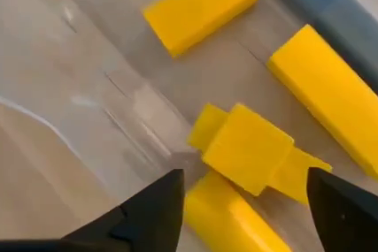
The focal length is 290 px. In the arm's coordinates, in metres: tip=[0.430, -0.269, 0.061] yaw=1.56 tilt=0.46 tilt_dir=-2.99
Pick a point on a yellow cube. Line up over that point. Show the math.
Yellow cube: at (247, 148)
Going straight down, the gripper lands at: (247, 175)
Offset right in the picture: about 0.000 m
Offset up in the picture: about 0.013 m
Picture right, in the arm's axes = (cos(yaw), sin(yaw)) = (cos(1.56), sin(1.56)) = (0.011, 1.000)
Picture up, in the arm's axes = (-sin(yaw), cos(yaw)) = (-1.000, 0.011)
Move = offset right * picture right + offset up * picture up = 0.000 * (0.011, 1.000) + 0.013 * (-1.000, 0.011) = (-0.013, 0.000) m
Goal = tip + move = (0.430, -0.269) + (-0.013, 0.000) = (0.417, -0.269) m
Distance to move = sqrt((-0.013)^2 + 0.000^2) = 0.013 m
Lined up before the move (within 0.02 m)? 0.013 < 0.02, so yes
